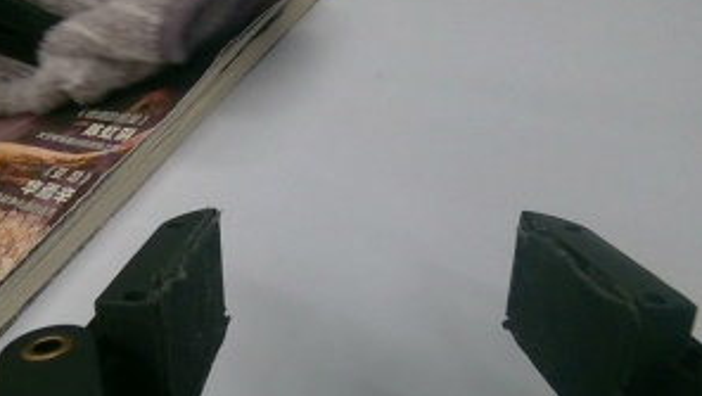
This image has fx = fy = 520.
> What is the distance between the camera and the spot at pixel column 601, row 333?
7.5 cm.
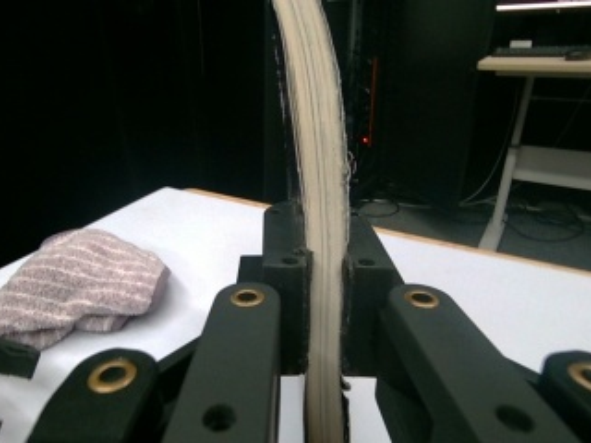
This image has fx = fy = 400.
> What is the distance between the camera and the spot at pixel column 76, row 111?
114.0 cm.
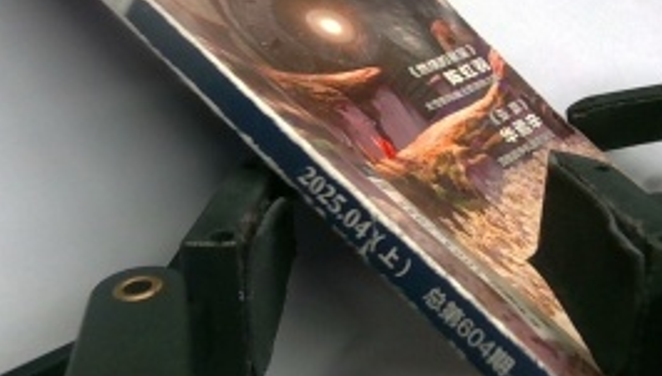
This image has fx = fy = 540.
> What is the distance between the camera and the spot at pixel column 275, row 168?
8.9 cm.
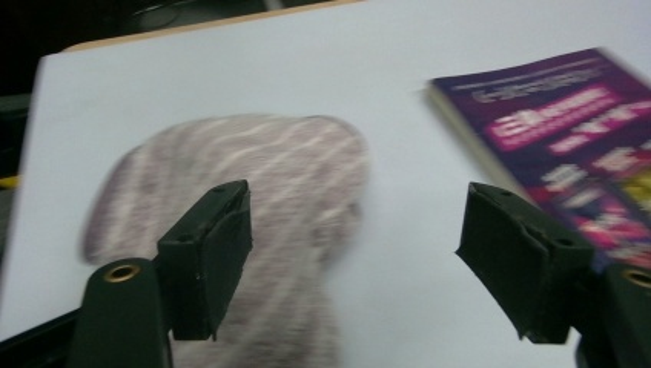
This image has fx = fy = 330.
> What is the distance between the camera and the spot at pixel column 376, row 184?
22.9 cm.
